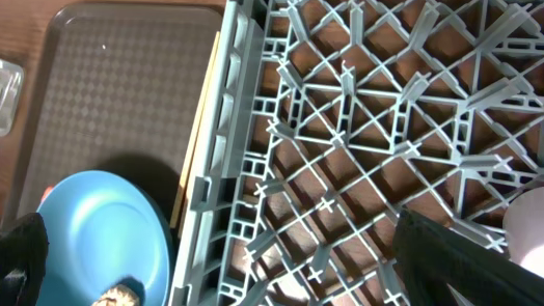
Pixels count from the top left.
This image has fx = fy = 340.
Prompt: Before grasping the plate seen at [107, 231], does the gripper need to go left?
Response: Yes.

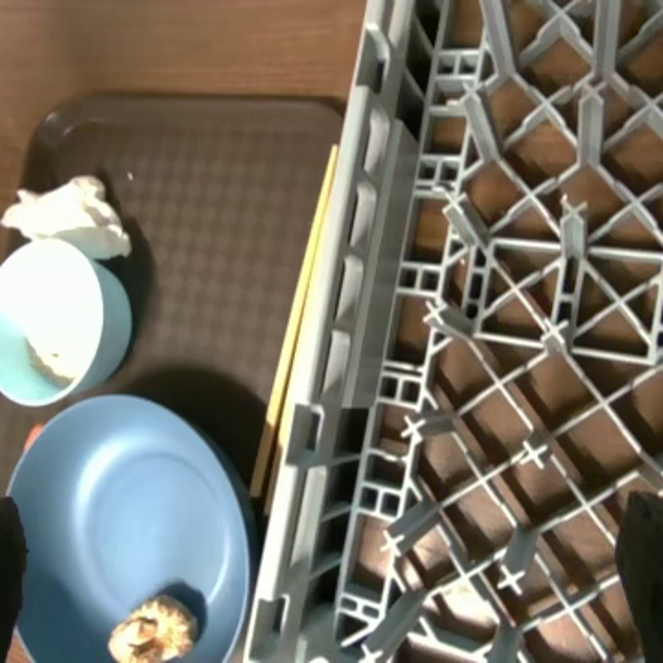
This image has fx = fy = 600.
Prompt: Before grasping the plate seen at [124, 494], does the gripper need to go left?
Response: Yes.

